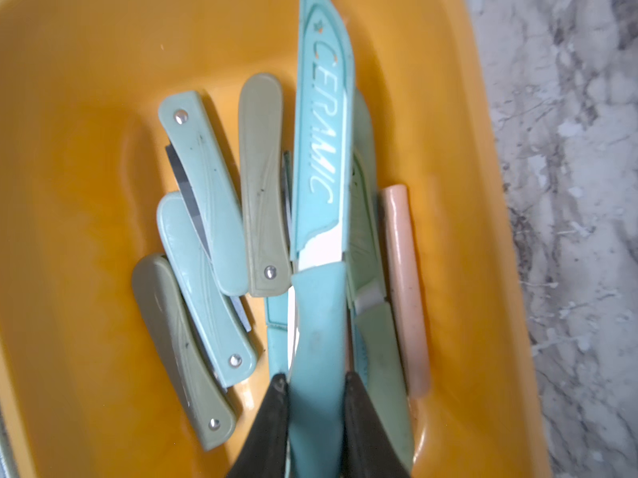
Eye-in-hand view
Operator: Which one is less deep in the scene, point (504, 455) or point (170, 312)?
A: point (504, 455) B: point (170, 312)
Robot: A
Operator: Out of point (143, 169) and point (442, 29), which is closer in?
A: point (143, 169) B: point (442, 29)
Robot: B
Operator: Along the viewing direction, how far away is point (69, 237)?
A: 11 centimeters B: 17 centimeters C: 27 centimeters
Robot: A
